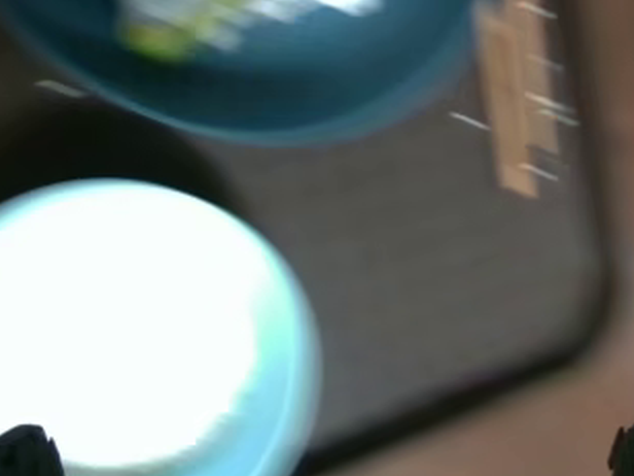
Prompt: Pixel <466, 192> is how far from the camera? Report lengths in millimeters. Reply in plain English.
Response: Pixel <466, 192> is at a depth of 299mm.

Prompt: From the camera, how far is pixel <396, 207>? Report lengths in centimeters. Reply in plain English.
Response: The camera sees pixel <396, 207> at a depth of 28.7cm.

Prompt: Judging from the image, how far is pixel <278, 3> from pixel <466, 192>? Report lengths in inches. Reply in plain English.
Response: A straight line from pixel <278, 3> to pixel <466, 192> would be 4.6in long.

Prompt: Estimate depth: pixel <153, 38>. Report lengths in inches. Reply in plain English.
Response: Looking through the camera, pixel <153, 38> is about 9.1in away.

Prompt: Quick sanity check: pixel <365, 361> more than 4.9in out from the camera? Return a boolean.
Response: true

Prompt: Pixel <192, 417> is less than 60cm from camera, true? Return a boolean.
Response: true

